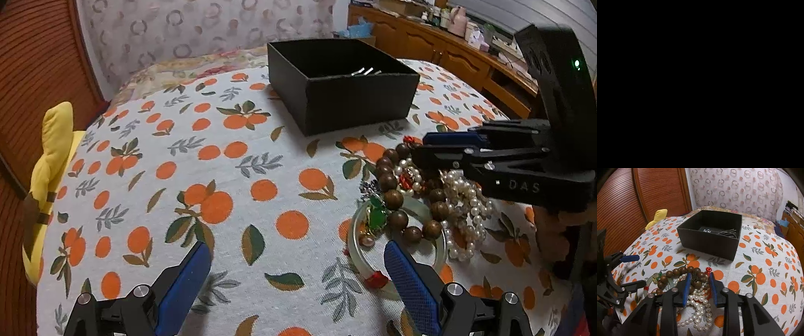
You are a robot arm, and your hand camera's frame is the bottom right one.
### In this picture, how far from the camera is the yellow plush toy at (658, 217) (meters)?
approximately 0.494 m

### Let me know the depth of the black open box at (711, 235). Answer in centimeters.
approximately 13.2 cm

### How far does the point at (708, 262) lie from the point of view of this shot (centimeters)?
approximately 16.1 cm

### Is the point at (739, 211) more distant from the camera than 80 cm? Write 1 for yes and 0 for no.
1

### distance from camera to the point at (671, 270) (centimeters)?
approximately 15.9 cm

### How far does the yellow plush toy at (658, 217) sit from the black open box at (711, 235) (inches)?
approximately 21.9 in

